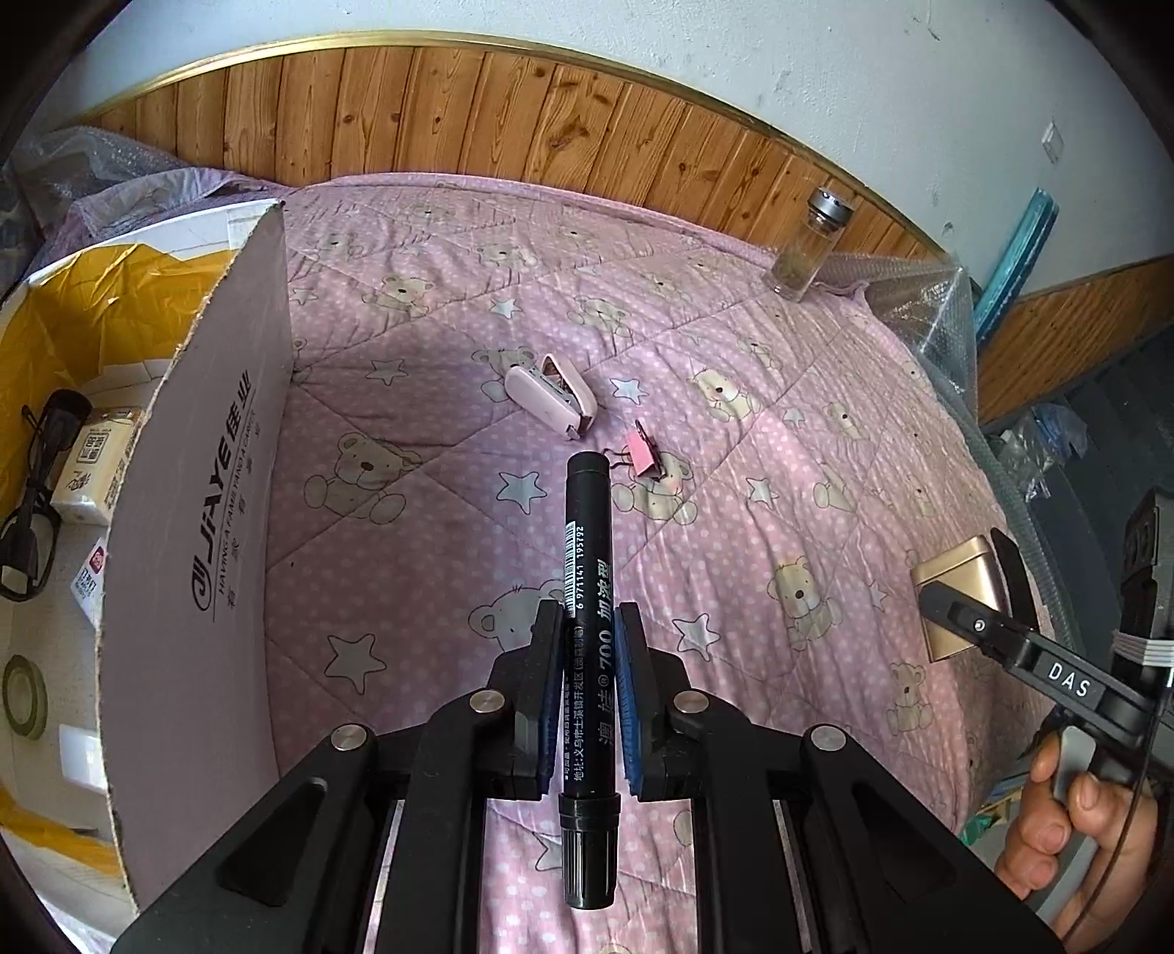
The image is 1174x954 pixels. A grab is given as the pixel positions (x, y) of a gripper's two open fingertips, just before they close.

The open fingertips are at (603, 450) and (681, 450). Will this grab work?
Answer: Yes

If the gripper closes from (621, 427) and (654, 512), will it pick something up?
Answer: No

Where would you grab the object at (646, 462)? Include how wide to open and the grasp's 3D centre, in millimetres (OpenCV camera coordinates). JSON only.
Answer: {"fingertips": [[631, 409], [652, 501]], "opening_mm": 77, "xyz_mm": [36, -30, 290]}

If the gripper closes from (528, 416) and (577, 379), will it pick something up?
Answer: Yes

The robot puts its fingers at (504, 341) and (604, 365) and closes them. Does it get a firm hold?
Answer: No

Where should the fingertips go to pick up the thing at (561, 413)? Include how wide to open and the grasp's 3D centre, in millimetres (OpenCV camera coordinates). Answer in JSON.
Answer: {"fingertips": [[492, 383], [603, 409]], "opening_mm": 76, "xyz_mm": [-25, -66, 290]}

